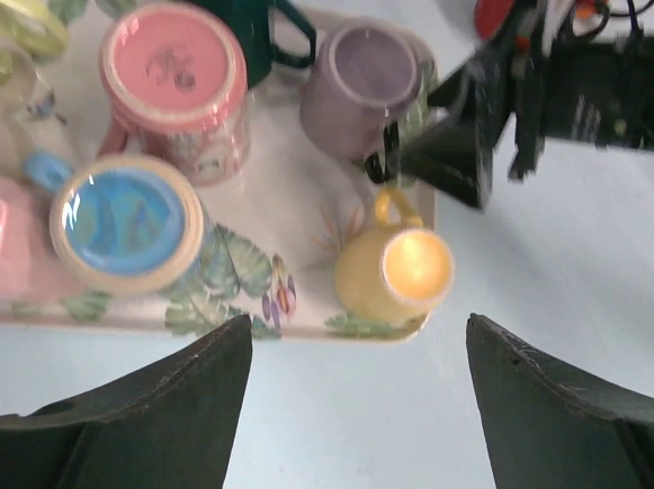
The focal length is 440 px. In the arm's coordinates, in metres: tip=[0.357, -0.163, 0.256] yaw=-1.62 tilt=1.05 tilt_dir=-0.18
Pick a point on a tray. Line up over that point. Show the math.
Tray: at (288, 213)
Going straight down, the gripper lands at: (301, 334)
Offset right in the picture ≈ -0.013 m
Offset up in the picture ≈ 0.107 m
Picture right, in the arm's axes = (cos(yaw), sin(yaw)) = (cos(-1.62), sin(-1.62)) = (-0.049, -0.999)
Picture up, in the arm's axes = (-sin(yaw), cos(yaw)) = (0.999, -0.049)
Move = offset right × picture right + offset up × picture up = -0.013 × (-0.049, -0.999) + 0.107 × (0.999, -0.049) = (0.108, 0.008) m
New position = tip + move = (0.357, -0.163) + (0.108, 0.008) = (0.465, -0.155) m
Length of the move = √(0.108² + 0.008²) = 0.108 m
Lined up before moving (within 0.02 m)? 0.108 ≥ 0.02, so no
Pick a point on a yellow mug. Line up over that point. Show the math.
Yellow mug: at (396, 270)
Going straight down, the gripper lands at: (301, 334)
Offset right in the picture ≈ 0.056 m
Offset up in the picture ≈ 0.043 m
Picture right, in the arm's axes = (cos(yaw), sin(yaw)) = (cos(-1.62), sin(-1.62)) = (-0.049, -0.999)
Picture up, in the arm's axes = (-sin(yaw), cos(yaw)) = (0.999, -0.049)
Move = offset right × picture right + offset up × picture up = 0.056 × (-0.049, -0.999) + 0.043 × (0.999, -0.049) = (0.040, -0.058) m
New position = tip + move = (0.357, -0.163) + (0.040, -0.058) = (0.397, -0.221) m
Length of the move = √(0.040² + (-0.058)²) = 0.070 m
Lined up before moving (within 0.02 m)? 0.070 ≥ 0.02, so no
